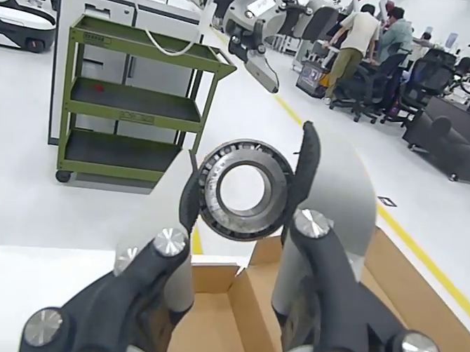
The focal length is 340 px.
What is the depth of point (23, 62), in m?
2.582
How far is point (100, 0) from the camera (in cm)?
145.7
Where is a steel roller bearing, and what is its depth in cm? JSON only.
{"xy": [260, 220], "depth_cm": 11.7}
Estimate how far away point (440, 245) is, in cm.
191.7
